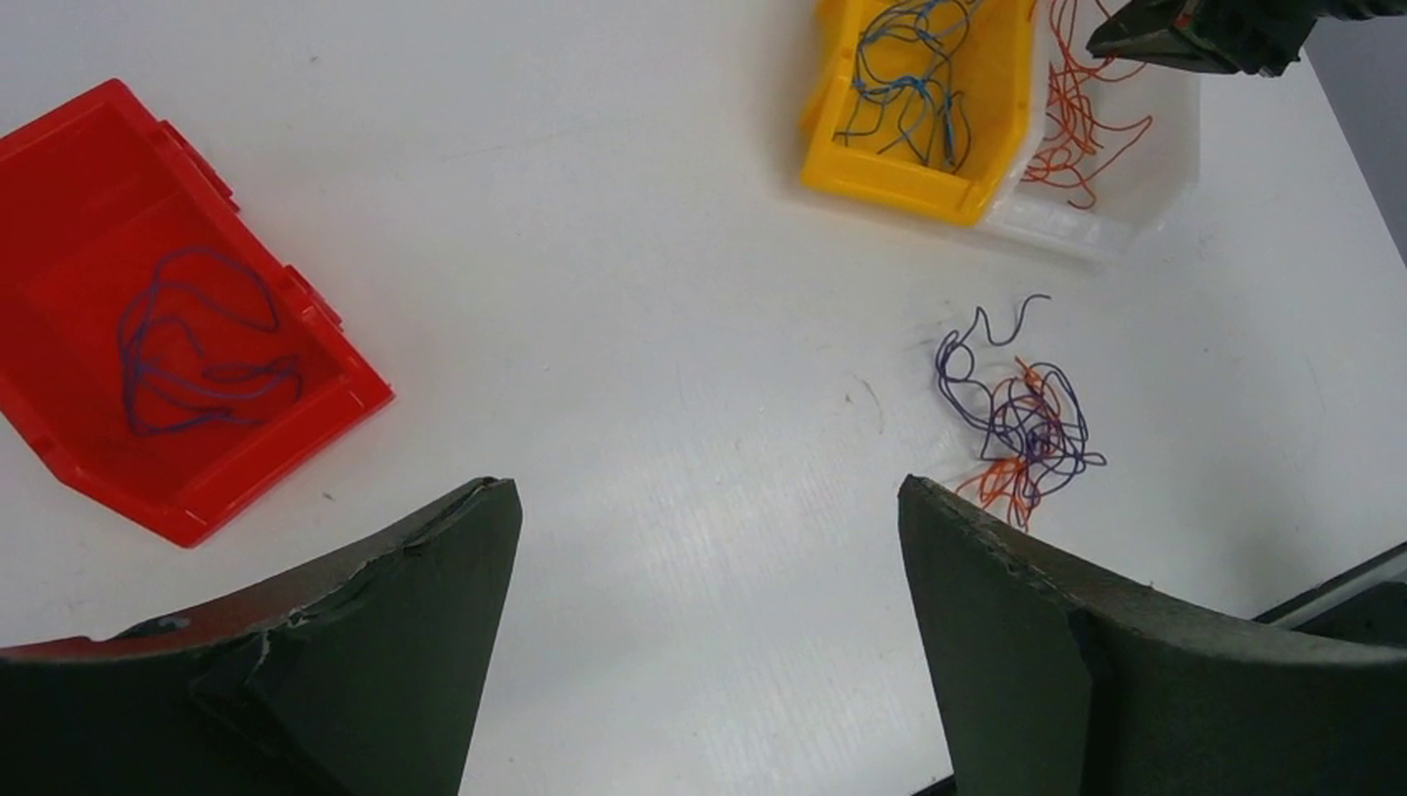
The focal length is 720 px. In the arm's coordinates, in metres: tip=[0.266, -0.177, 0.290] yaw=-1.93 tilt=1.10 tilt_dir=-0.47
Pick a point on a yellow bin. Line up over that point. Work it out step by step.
Yellow bin: pixel (886, 178)
Where the gripper would land: (607, 533)
Gap right in the picture ≈ 0.161 m
Gap up in the picture ≈ 0.219 m
Picture right, in the arm's axes = (cos(yaw), sin(yaw)) = (cos(-1.93), sin(-1.93)) = (-0.352, -0.936)
Picture up, in the arm's axes = (-sin(yaw), cos(yaw)) = (0.936, -0.352)
Move = gap right · picture right + gap up · picture up = 0.161 · (-0.352, -0.936) + 0.219 · (0.936, -0.352) = (0.148, -0.228) m
New position = tip + move = (0.266, -0.177) + (0.148, -0.228) = (0.414, -0.405) m
Length of the move = √(0.148² + (-0.228)²) = 0.272 m
Lined up already (within 0.02 m)? 0.272 ≥ 0.02, so no
